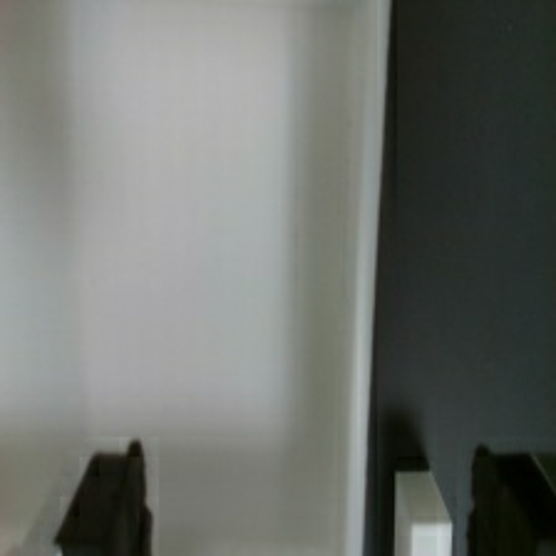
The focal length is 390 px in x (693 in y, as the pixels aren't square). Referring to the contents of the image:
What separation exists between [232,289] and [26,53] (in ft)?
0.40

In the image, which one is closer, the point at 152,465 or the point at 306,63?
the point at 306,63

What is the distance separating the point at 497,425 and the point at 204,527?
0.562ft

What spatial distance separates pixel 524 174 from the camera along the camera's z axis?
0.20 m

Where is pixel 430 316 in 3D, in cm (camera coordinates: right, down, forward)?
(8.1, 1.3, 21.3)

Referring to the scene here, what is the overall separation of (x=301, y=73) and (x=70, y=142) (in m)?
0.12

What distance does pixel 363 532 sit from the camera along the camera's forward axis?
0.760 feet

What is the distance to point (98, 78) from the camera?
0.20m

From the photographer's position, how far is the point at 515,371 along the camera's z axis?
21.7cm

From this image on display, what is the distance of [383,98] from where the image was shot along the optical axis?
198mm

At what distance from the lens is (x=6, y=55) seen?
0.645 ft

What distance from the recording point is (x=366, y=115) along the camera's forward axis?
19.9cm

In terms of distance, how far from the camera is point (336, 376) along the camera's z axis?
0.719 feet

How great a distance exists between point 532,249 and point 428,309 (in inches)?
2.22

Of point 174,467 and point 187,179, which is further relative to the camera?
point 174,467

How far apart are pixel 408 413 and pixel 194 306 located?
0.12 metres

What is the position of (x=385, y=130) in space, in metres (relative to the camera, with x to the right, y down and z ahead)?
(0.053, -0.041, 0.200)

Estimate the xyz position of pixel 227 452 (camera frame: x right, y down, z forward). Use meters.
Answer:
(-0.032, 0.058, 0.226)

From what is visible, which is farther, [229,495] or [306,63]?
[229,495]

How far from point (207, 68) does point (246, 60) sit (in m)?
0.02

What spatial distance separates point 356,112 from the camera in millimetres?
199
